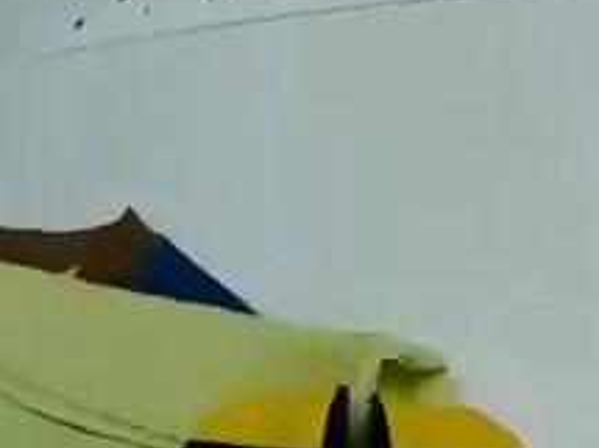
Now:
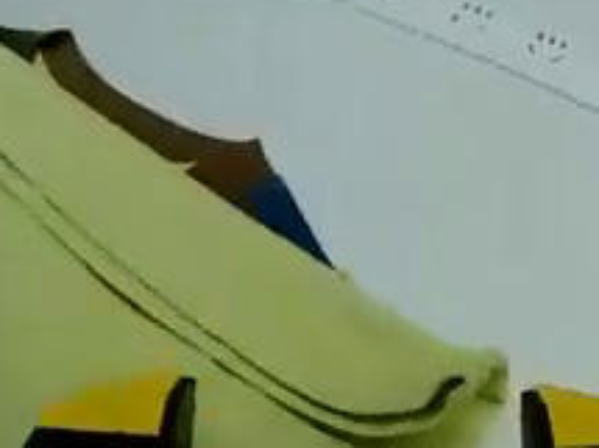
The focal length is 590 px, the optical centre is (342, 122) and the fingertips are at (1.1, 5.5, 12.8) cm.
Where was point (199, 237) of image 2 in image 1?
[104, 336]
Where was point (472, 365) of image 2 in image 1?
[366, 360]
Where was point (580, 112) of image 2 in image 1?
[442, 7]
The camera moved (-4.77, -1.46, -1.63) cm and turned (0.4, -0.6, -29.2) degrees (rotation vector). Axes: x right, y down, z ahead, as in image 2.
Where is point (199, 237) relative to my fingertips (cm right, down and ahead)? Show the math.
In image 1: (104, 336)
Lens distortion: too large to triangulate
Depth ≈ 18.1 cm
Right of the camera ≈ -4.6 cm
Down from the camera ≈ 3.7 cm
Offset = (right, down, depth) - fingertips = (-4.6, 3.7, 18.1) - (1.1, 5.5, 12.8) = (-5.7, -1.8, 5.3) cm
Would the fingertips close on that exact spot? no
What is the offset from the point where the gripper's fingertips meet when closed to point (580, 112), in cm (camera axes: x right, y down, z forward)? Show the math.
In image 1: (442, 7)
Lens distortion: too large to triangulate
Depth ≈ 25.1 cm
Right of the camera ≈ 10.7 cm
Down from the camera ≈ -0.4 cm
Offset = (right, down, depth) - fingertips = (10.7, -0.4, 25.1) - (1.1, 5.5, 12.8) = (9.6, -5.9, 12.3) cm
Would the fingertips close on that exact spot? no
